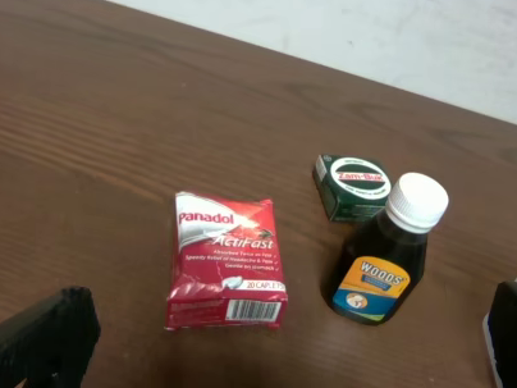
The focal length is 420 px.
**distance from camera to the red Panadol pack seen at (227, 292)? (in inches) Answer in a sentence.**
It's 9.4 inches away.

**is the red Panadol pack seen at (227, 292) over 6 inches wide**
no

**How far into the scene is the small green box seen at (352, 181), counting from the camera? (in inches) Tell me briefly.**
Roughly 14.2 inches from the viewpoint.

